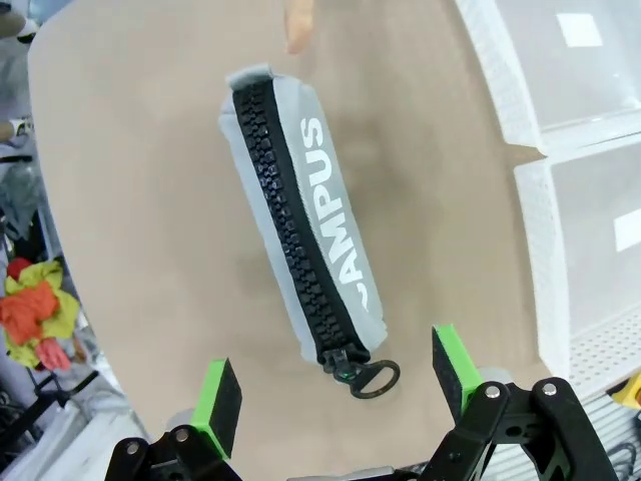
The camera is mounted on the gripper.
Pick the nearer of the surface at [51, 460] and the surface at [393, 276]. the surface at [393, 276]
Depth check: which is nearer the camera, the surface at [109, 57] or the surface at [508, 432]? the surface at [508, 432]
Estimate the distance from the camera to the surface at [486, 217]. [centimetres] 28.9 cm
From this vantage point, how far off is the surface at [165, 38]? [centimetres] 26.6 cm
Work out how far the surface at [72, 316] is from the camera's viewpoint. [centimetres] 115.3 cm
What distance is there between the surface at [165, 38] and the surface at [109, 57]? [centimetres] 6.2 cm
